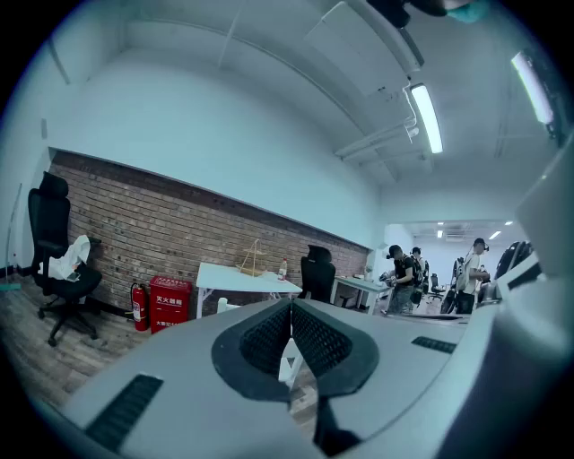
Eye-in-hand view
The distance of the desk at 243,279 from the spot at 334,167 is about 207 centimetres.
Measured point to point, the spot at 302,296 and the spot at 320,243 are 84 centimetres apart.
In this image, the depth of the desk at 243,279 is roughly 103 centimetres.
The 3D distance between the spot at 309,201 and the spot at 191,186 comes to 136 centimetres.
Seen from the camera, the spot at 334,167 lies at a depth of 202 centimetres.
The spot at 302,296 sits 152 centimetres from the camera.
